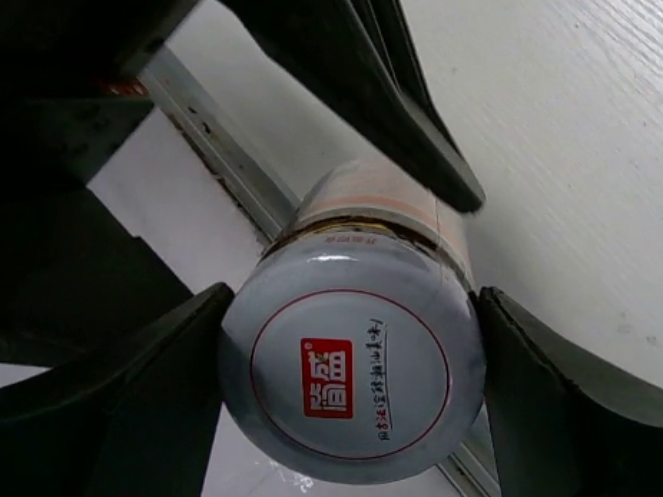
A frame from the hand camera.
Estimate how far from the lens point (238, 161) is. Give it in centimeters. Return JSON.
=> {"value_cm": 40.8}
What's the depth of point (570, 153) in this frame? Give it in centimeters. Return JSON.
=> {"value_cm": 30.1}
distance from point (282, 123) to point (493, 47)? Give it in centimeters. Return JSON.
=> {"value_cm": 14.9}
